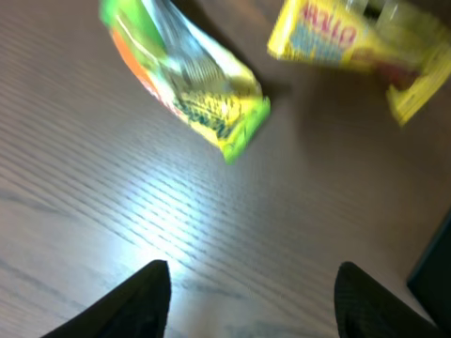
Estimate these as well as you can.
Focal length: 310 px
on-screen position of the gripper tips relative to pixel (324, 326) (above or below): above
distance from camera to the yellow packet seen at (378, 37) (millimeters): 158
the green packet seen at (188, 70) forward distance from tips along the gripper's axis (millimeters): 117
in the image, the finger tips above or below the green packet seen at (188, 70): below
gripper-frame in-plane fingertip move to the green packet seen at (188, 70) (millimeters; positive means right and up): [-37, 45]
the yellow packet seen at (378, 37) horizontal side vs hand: right
